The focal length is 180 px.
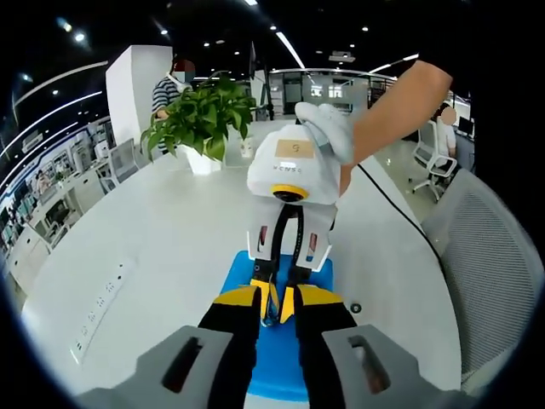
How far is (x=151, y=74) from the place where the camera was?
1.878 m

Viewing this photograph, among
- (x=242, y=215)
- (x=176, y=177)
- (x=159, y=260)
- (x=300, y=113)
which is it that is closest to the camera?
(x=300, y=113)

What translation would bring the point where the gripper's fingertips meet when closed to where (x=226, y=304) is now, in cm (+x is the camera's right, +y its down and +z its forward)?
(-3.0, -0.6, -3.3)

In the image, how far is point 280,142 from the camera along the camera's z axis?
0.119 metres

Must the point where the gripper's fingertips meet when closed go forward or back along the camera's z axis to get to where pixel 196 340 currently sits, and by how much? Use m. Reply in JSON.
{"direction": "back", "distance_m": 0.064}

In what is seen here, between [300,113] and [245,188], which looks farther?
[245,188]

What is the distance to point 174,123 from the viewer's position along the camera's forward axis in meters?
0.436

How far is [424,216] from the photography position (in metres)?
1.373

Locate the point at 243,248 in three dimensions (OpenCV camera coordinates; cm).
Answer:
(-5.7, 7.5, 30.1)

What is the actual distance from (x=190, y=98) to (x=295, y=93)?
5.854 meters

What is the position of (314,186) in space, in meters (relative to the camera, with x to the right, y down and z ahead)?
(0.025, -0.012, 0.115)

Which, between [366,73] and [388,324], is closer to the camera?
[388,324]

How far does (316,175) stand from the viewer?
0.111 m

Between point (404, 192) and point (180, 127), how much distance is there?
87.59 inches

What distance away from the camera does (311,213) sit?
168 mm

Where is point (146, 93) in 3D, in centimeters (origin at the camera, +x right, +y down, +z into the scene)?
(-215.1, -185.2, 195.2)

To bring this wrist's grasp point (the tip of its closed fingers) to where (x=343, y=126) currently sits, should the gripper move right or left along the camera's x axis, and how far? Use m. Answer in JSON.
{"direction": "right", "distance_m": 0.043}

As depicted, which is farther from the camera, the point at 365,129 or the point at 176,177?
the point at 176,177

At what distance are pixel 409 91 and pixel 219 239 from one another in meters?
0.397

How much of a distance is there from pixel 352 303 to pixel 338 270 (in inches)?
2.34

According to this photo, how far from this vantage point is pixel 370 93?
4417 mm

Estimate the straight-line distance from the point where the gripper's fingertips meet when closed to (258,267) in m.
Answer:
0.057

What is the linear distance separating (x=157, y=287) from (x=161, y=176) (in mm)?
567

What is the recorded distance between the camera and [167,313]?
19.3cm

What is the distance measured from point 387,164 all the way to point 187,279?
9.980ft

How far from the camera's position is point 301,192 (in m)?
0.121

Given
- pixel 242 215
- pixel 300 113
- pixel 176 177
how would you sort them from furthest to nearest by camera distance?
pixel 176 177, pixel 242 215, pixel 300 113
